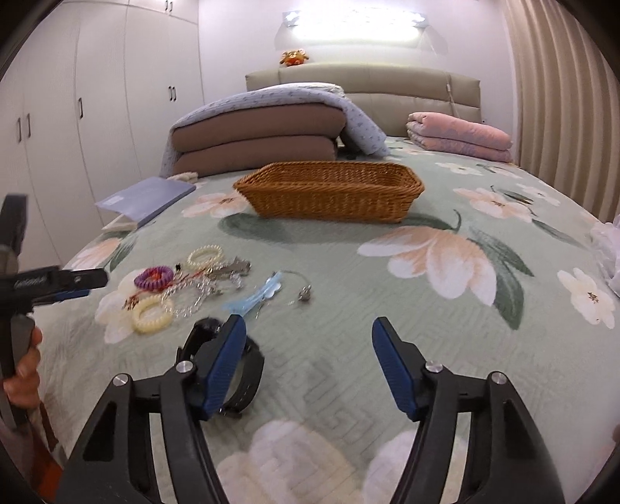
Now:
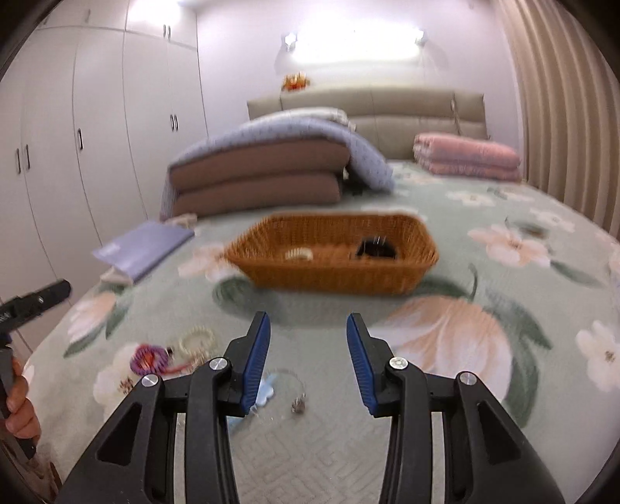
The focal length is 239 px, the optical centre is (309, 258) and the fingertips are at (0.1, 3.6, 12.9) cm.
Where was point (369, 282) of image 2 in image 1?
[364, 209]
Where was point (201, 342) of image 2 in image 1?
[210, 256]
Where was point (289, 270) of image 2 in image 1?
[293, 194]
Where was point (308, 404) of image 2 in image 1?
[314, 295]
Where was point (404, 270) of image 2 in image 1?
[395, 193]
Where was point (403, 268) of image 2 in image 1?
[394, 191]
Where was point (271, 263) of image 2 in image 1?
[277, 188]
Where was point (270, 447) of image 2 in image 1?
[279, 333]
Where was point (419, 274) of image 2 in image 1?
[408, 199]
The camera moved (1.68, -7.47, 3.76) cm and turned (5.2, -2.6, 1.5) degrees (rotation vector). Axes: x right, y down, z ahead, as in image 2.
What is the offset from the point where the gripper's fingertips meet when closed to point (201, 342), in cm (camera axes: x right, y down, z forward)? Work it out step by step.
Match in image 1: (210, 256)
Lens distortion: too large to triangulate
Estimated depth ≈ 26.3 cm
Right of the camera ≈ -13.5 cm
Down from the camera ≈ 10.5 cm
Offset = (right, down, depth) − fingertips = (-13.5, 10.5, 26.3) − (0.1, 3.6, 12.9) = (-13.6, 6.9, 13.4) cm
Between the fingers? no
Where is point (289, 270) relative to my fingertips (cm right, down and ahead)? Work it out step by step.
Match in image 1: (293, 194)
Lens distortion: small
With the camera's turn undone = (293, 194) rotated by (-5.2, 2.6, -1.5) degrees = (303, 217)
Disparity in y = 217 − 270 = -53 px
Pixels from centre = 217 − 258 = -41 px
Depth = (focal length × move down − pixels from centre × move ahead) ÷ disparity = (239 × (-7.47) − (-41) × 3.76) ÷ (-53) = (-1785.33 − (-154.16)) ÷ (-53) = -1631.17 ÷ (-53) = 30.8 cm
Right of the camera = (x − centre x) × depth ÷ focal length = (289 − 309) × 30.8 ÷ 239 = -2.6 cm
Down from the camera = (y − centre y) × depth ÷ focal length = (270 − 258) × 30.8 ÷ 239 = 1.5 cm
Offset = (right, down, depth) − fingertips = (-2.6, 1.5, 30.8) − (0.1, 3.6, 12.9) = (-2.7, -2.1, 17.9) cm
Between the fingers? no
